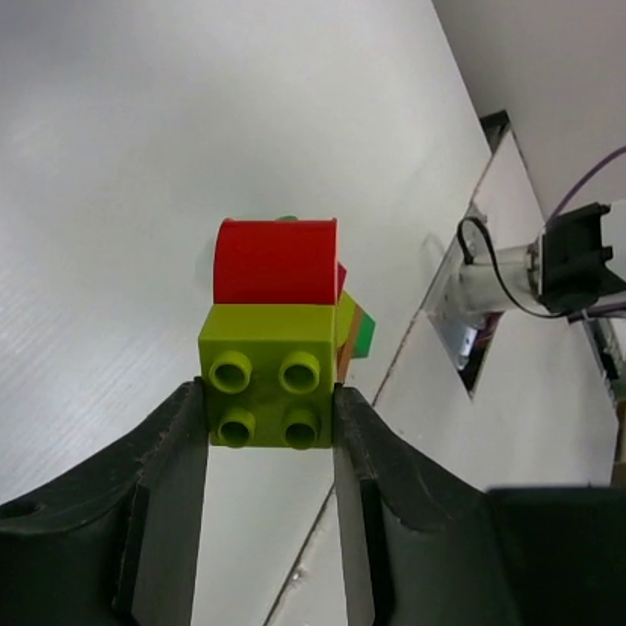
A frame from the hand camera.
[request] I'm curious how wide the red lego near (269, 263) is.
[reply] 2.3 cm
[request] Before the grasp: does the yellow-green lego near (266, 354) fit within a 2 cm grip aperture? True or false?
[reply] false
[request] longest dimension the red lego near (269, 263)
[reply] 3.2 cm
